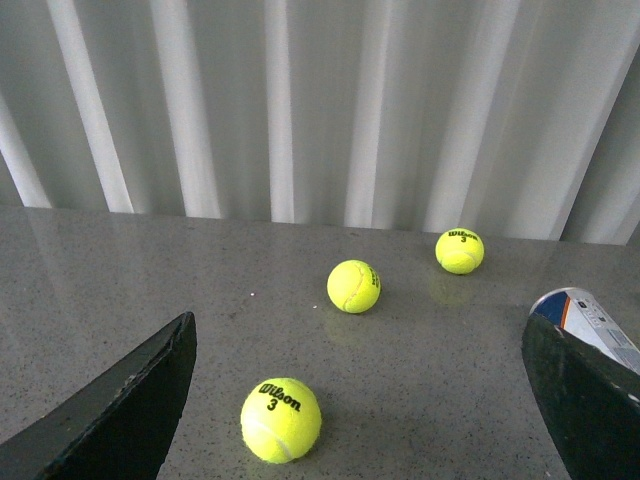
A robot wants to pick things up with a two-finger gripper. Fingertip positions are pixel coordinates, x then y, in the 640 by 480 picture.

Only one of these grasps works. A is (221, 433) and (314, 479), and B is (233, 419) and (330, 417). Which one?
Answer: B

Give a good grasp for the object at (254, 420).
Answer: [[229, 424], [334, 422]]

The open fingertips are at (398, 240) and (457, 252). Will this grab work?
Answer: No

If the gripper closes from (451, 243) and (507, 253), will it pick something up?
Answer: No

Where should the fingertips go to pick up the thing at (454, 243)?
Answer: [[430, 242], [487, 265]]

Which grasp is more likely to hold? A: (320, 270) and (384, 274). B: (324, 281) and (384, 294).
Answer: B

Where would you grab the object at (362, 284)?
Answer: [[320, 284], [386, 295]]

